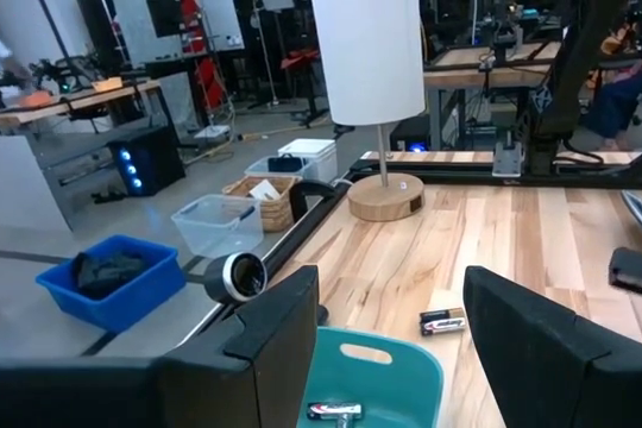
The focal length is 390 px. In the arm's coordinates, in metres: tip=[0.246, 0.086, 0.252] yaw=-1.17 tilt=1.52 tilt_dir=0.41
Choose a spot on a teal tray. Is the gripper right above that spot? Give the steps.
Teal tray: at (396, 388)
Where the gripper would land: below the picture
Gap right in the picture ≈ -0.009 m
Gap up in the picture ≈ 0.151 m
Picture right, in the arm's axes = (cos(yaw), sin(yaw)) = (cos(-1.17), sin(-1.17)) = (0.390, -0.921)
Picture up, in the arm's axes = (-sin(yaw), cos(yaw)) = (0.921, 0.390)
Move = gap right * picture right + gap up * picture up = -0.009 * (0.390, -0.921) + 0.151 * (0.921, 0.390) = (0.136, 0.067) m
Target = tip + move = (0.246, 0.086) + (0.136, 0.067) = (0.382, 0.153) m
Distance to move = sqrt(0.136^2 + 0.067^2) = 0.152 m
Lined up (within 0.02 m)? 0.152 >= 0.02, so no
